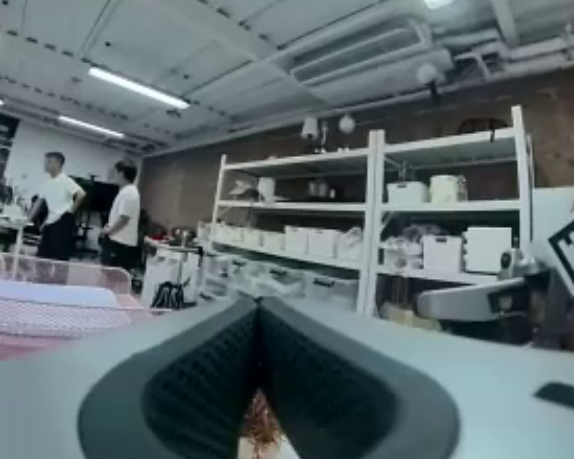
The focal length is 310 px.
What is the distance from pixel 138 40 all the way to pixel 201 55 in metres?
0.69

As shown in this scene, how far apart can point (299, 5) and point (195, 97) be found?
2.24m

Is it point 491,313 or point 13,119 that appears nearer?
point 491,313

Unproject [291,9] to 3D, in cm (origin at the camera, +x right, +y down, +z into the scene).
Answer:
(6.2, -171.6, 207.8)

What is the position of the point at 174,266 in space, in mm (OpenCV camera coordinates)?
(-1481, 523, 4096)

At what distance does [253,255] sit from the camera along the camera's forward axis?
332.1 cm

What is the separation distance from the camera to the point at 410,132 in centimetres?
275.7

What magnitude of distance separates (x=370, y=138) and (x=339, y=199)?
82.3 centimetres

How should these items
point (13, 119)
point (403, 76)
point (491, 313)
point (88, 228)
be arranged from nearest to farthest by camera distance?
1. point (491, 313)
2. point (403, 76)
3. point (13, 119)
4. point (88, 228)

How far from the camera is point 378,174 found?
2244mm

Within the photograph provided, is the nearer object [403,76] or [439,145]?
[439,145]

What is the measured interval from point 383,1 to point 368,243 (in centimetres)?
179.1

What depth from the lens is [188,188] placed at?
205.94 inches

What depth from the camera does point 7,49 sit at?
240.0cm

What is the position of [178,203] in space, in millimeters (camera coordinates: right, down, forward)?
(-1926, -421, 5403)

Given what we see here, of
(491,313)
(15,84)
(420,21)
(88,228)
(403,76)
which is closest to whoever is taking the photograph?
(491,313)

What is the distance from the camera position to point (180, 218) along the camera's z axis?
209.63 inches

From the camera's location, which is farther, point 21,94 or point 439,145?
point 21,94

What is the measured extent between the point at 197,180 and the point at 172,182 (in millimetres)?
852

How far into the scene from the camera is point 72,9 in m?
2.04

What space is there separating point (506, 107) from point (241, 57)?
2.54m

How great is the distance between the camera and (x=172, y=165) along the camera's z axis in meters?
5.69

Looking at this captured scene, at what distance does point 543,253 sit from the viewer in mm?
250
